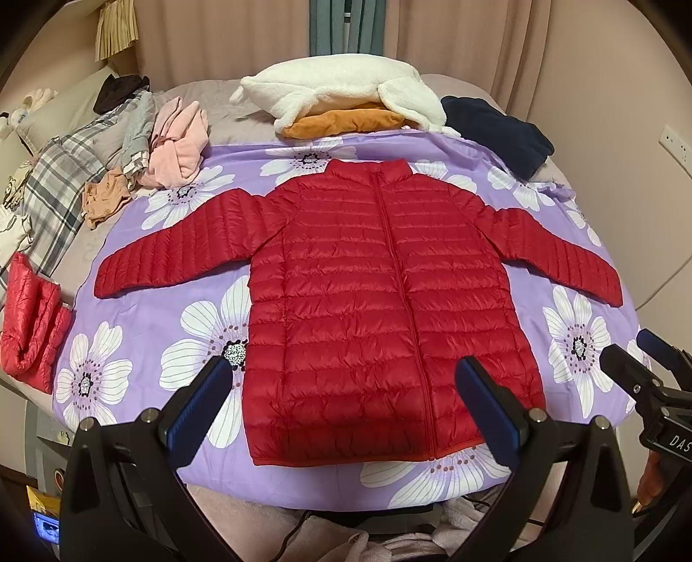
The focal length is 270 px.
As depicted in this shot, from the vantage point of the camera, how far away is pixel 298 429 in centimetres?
25.4

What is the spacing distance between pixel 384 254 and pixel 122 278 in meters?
0.479

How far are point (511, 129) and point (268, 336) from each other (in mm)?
755

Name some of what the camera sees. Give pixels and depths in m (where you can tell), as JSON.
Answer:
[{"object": "purple flowered sheet", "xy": [143, 311], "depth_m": 0.353}, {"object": "dark navy garment", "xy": [498, 130], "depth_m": 0.536}, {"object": "folded red puffer", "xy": [30, 329]}, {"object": "red quilted puffer jacket", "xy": [368, 294], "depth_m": 0.350}, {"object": "orange garment", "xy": [346, 121], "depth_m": 0.552}]

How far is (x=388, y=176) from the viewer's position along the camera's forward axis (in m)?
0.523

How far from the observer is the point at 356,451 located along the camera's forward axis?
23.8 cm

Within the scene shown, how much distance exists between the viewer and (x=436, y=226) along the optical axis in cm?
44.9

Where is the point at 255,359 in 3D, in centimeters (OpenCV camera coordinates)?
(-11.3, 9.4, 30.6)

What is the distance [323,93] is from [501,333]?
0.621 meters

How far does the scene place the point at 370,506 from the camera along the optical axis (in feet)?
0.745

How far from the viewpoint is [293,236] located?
41.6cm

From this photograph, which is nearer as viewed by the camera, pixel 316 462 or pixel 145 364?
pixel 316 462

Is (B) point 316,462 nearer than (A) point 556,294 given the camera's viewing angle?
Yes

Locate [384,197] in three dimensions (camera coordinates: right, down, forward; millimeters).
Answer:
(73, -168, 499)

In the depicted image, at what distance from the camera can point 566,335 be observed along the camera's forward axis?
1.112 ft

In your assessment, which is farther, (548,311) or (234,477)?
(548,311)

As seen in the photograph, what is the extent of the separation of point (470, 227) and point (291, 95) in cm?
50.2

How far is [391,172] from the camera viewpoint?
0.525 metres
